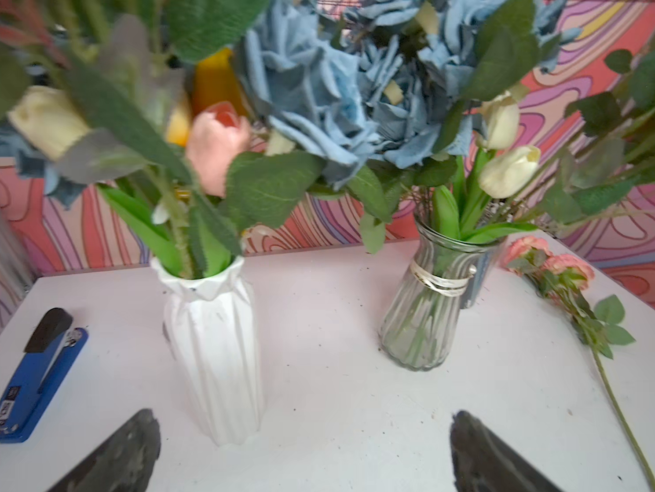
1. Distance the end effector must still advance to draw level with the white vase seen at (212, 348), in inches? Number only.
4.8
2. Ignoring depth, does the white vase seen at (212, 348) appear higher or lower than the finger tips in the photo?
higher
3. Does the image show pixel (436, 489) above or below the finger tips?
below
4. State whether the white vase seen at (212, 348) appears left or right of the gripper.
left
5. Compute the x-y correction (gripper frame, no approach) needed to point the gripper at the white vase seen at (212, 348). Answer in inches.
left 2.7; down 3.1
